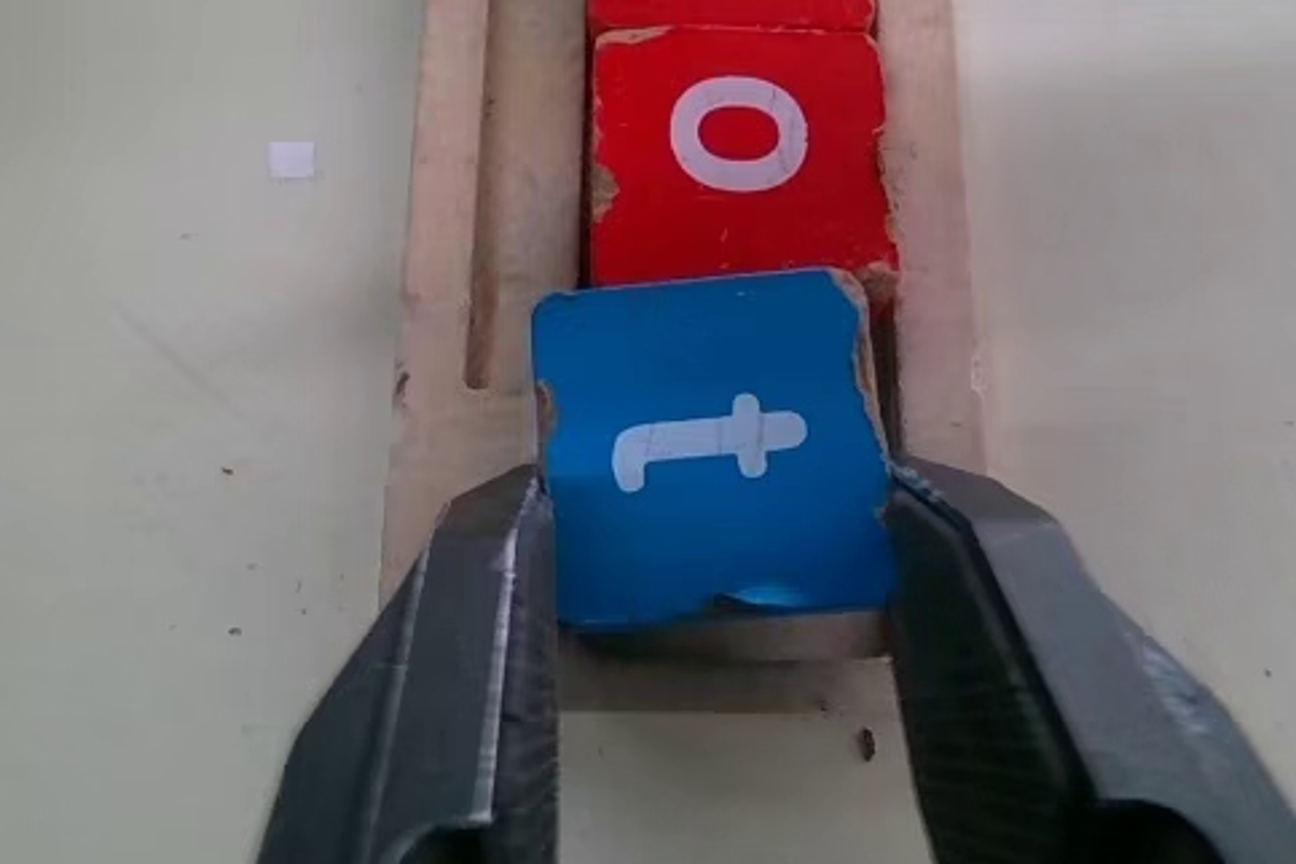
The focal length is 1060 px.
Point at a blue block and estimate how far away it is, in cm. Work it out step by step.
Pixel: (715, 446)
Edges: (543, 464), (877, 436)
Apparent span = √((877 - 543)² + (464 - 436)²) = 335 px
True span ≈ 3.0 cm
Depth = focal length · true span / apparent span = 1060 · 3.0 / 335 = 9.5 cm
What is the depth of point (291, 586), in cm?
11.3
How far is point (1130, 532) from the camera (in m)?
0.115
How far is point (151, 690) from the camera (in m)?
0.109
